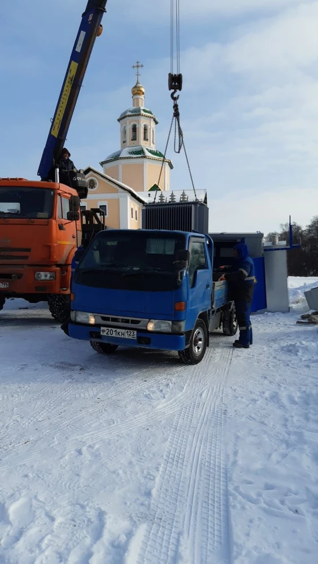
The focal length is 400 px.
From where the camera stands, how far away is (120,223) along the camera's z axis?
35.1 m

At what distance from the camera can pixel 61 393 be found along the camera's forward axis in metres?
4.48

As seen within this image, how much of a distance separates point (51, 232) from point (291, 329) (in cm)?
529

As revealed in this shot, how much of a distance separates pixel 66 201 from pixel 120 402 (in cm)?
520

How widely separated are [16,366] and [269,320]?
6.50 m

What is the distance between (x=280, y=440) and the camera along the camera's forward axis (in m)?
3.42

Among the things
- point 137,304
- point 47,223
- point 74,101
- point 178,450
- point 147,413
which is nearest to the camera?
point 178,450

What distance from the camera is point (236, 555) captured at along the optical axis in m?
2.15

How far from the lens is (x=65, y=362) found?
5.70m

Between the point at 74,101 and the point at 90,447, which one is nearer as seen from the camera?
the point at 90,447

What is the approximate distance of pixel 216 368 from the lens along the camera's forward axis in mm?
5676

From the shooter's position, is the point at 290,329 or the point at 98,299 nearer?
the point at 98,299

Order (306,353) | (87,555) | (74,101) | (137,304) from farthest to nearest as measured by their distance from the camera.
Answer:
(74,101) → (306,353) → (137,304) → (87,555)

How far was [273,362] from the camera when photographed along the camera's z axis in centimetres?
595

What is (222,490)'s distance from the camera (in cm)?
274

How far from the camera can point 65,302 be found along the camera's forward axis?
27.2 feet

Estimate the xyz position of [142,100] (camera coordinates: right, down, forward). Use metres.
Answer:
(-1.99, -21.28, 47.00)

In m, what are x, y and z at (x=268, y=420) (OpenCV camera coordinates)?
(1.04, 1.33, 3.84)

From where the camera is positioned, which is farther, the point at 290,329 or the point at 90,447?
the point at 290,329

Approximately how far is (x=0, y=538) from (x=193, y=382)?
3.07 m

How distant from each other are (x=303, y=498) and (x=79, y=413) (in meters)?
2.19

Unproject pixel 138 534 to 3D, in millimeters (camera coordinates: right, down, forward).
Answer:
(-119, 1437, 2281)

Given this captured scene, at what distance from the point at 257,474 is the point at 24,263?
238 inches
